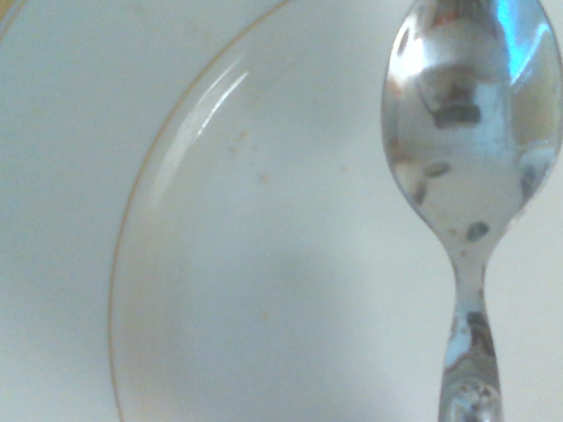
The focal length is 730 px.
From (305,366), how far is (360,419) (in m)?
0.019

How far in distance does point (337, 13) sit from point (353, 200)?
0.153 ft

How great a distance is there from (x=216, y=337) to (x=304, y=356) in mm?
22

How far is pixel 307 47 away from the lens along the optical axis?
0.184 meters

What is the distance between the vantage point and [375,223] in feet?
0.591

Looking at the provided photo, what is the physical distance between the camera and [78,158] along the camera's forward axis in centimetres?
18.2

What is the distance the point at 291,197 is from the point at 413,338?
0.046m

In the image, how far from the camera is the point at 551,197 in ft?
0.580

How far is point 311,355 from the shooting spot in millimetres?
179

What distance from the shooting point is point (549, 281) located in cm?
17.5

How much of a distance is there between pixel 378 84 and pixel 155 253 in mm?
70

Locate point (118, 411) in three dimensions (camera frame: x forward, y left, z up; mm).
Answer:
(177, 39, -49)

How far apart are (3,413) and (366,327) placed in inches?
3.40

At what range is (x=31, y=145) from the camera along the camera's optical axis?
0.179m

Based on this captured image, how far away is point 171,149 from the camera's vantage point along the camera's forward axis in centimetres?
18.4

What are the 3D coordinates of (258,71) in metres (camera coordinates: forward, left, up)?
(0.184, 0.006, 0.035)

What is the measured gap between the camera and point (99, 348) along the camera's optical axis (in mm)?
178

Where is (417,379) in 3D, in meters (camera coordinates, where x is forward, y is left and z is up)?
(0.177, -0.033, -0.041)
